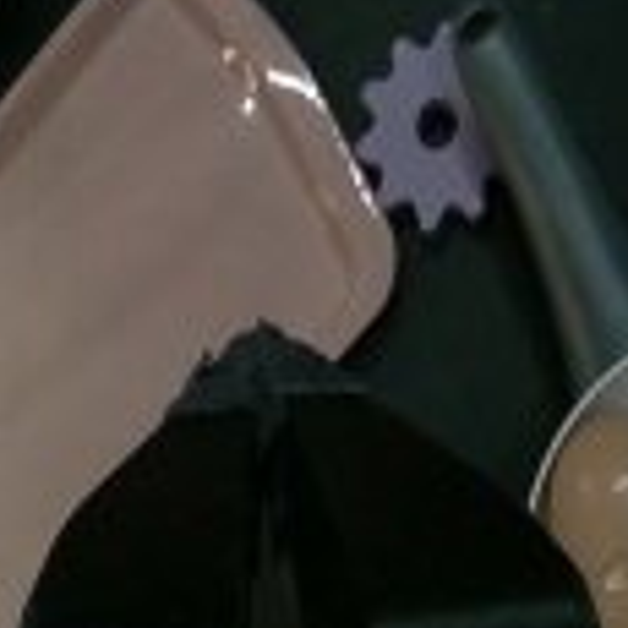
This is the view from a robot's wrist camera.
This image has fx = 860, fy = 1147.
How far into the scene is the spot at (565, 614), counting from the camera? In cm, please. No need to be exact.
The range from the camera to the spot at (565, 614) is 8 cm.
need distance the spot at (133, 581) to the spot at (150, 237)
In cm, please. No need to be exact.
The Euclidean distance from the spot at (133, 581) to the spot at (150, 237) measures 25 cm.
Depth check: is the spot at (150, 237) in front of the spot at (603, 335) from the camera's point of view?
no
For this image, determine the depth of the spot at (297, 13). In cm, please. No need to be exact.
From where the picture was taken, the spot at (297, 13) is about 32 cm away.
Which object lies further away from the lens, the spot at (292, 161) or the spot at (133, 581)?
In terms of distance to the camera, between the spot at (292, 161) and the spot at (133, 581) the larger belongs to the spot at (292, 161).
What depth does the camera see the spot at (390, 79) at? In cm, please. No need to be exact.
The depth of the spot at (390, 79) is 30 cm.
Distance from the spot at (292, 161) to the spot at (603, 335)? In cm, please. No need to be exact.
Between the spot at (603, 335) and the spot at (292, 161), the distance is 11 cm.
